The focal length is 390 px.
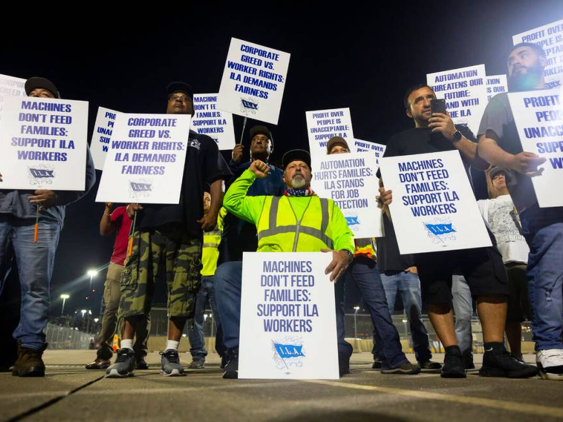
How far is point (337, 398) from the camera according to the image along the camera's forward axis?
1603mm

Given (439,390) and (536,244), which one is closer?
(439,390)

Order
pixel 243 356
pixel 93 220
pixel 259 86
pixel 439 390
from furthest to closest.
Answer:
pixel 93 220
pixel 259 86
pixel 243 356
pixel 439 390

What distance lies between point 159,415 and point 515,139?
2.90 m

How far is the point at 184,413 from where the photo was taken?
1.30 metres

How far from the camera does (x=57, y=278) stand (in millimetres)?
58014

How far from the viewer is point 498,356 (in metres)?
2.66

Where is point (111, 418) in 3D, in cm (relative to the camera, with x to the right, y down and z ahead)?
(-54, 66, 124)

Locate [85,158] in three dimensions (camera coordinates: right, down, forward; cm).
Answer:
(-167, -45, 334)

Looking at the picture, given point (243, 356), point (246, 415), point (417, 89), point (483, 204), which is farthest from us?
point (483, 204)

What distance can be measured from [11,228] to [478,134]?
3793mm

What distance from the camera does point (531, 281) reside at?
2.69 m

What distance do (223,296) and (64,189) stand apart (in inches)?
61.5

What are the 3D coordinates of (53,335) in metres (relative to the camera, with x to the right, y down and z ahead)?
(-10.72, 5.87, 18.44)

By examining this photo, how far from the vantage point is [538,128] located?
8.97ft

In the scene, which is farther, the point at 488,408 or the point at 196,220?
the point at 196,220

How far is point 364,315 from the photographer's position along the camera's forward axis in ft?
55.1

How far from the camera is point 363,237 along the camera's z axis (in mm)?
3698

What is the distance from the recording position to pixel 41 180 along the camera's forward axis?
3.17 metres

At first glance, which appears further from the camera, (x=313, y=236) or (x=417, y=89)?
(x=417, y=89)

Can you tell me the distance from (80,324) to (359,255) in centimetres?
4089

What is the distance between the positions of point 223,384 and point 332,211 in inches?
65.0

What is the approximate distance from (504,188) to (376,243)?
177cm
